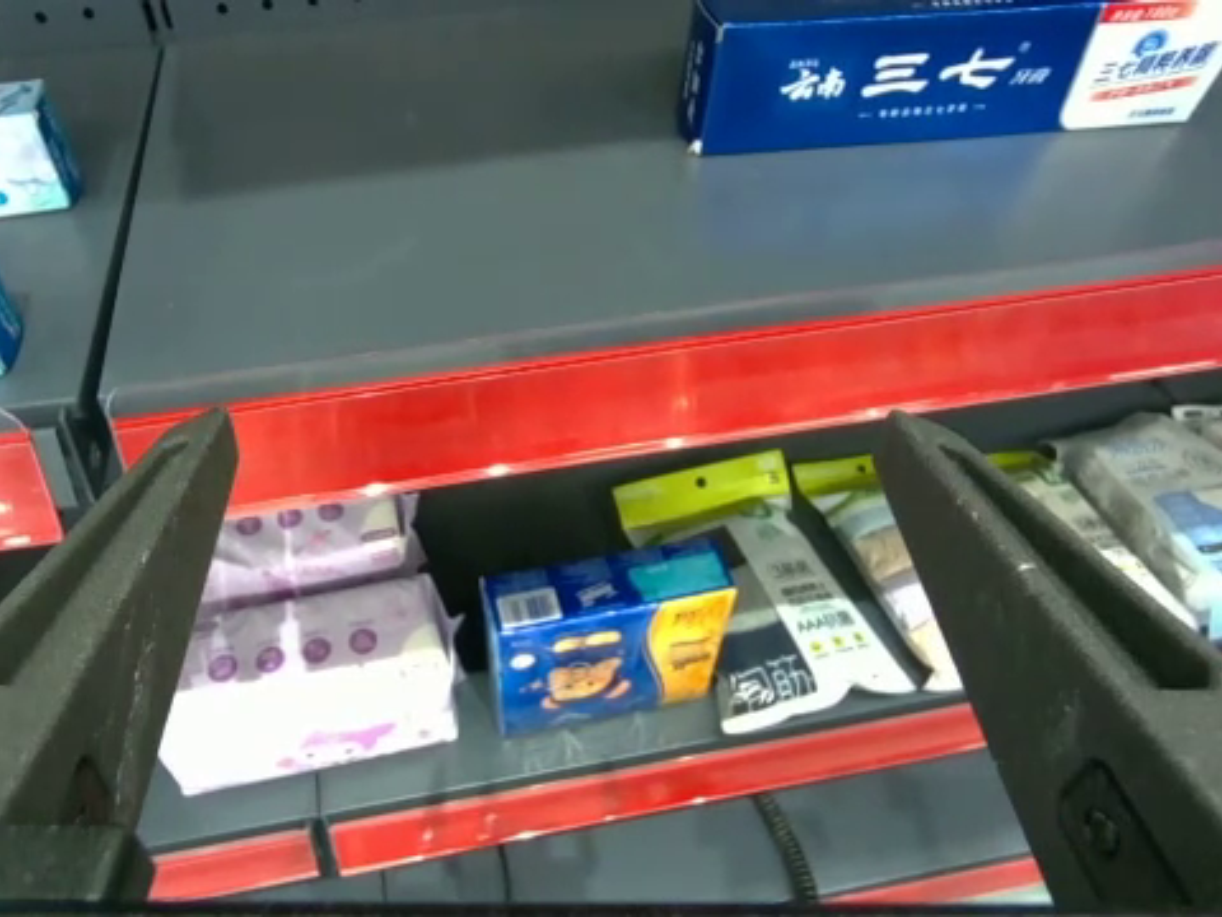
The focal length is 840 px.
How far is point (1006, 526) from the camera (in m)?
0.10
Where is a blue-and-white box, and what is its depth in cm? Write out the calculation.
Position in the image: (813, 72)
Edge pixels: (683, 77), (1215, 77)
Apparent size = 1215 - 683 = 532 px
Physical size ≈ 23.4 cm
Depth = focal length × physical size / apparent size = 840 × 23.4 / 532 = 36.9 cm
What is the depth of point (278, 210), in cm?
35.3
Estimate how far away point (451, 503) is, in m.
0.79
